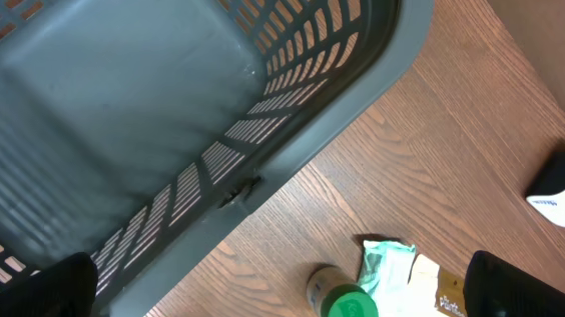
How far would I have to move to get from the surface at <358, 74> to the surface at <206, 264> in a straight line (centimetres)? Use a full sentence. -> The segment joining the surface at <358, 74> and the surface at <206, 264> has a length of 35 centimetres.
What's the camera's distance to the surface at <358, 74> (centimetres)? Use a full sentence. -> Seen from the camera, the surface at <358, 74> lies at a depth of 17 centimetres.
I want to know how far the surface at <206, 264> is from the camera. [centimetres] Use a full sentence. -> Looking through the camera, the surface at <206, 264> is about 43 centimetres away.
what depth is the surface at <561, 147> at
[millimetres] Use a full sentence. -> In camera coordinates, the surface at <561, 147> has a depth of 553 millimetres.
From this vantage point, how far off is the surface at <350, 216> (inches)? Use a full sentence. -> The camera is separated from the surface at <350, 216> by 19 inches.
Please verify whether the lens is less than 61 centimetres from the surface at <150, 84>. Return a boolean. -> True
